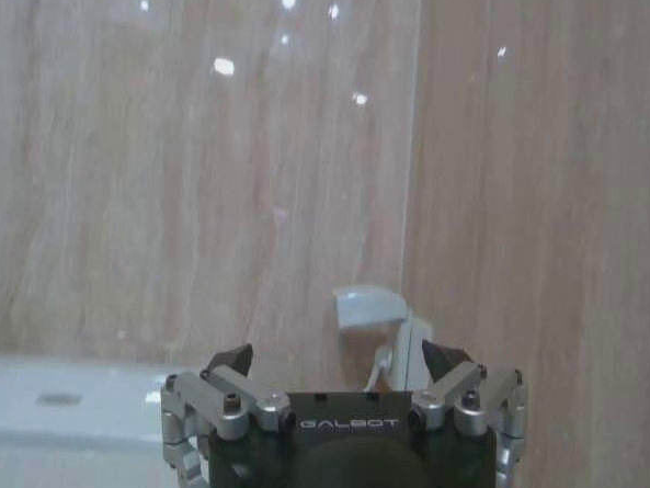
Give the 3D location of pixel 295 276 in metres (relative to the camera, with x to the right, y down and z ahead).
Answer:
(-0.054, 0.044, 0.646)

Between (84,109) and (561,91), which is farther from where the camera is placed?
(84,109)

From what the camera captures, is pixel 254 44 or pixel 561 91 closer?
pixel 561 91

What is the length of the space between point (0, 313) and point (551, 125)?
2.740 feet

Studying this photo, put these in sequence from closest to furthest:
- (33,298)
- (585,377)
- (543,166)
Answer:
(585,377) → (543,166) → (33,298)

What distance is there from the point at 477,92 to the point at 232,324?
1.633ft

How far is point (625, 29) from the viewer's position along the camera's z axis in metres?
0.313

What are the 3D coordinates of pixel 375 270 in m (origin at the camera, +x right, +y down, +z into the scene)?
(0.093, 0.036, 0.660)

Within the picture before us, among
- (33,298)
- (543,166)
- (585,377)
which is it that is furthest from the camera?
(33,298)

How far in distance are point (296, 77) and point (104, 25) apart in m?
0.352

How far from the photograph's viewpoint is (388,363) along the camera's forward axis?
1.963 ft

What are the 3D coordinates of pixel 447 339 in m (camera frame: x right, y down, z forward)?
(0.194, 0.113, 0.560)

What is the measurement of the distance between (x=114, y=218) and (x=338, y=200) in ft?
1.303

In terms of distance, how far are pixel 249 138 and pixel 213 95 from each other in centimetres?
8.9

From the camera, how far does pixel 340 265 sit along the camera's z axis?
25.75 inches

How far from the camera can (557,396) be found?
364mm

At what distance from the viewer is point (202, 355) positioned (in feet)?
2.037

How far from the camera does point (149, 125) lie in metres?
0.640

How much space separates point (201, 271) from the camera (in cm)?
63.2

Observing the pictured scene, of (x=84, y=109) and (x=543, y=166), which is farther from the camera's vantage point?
(x=84, y=109)

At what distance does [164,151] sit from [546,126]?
23.24 inches

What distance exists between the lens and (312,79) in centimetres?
67.8

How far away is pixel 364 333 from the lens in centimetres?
64.5
